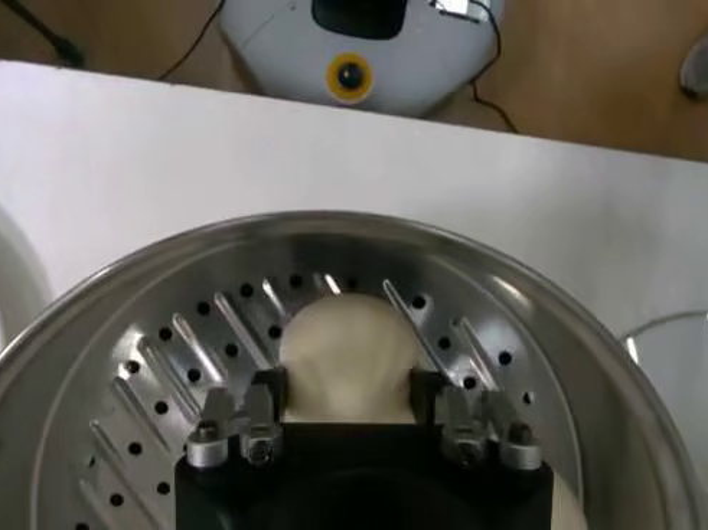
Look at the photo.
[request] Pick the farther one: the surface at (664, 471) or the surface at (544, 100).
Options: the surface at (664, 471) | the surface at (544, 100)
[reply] the surface at (544, 100)
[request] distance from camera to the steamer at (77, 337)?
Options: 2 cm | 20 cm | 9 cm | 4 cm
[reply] 20 cm
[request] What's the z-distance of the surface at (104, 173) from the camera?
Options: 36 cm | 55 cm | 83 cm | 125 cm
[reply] 36 cm
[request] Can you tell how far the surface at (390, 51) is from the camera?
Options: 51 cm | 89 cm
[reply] 89 cm
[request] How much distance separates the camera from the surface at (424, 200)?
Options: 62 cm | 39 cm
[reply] 39 cm
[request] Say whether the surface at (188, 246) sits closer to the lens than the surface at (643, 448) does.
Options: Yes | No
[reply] Yes
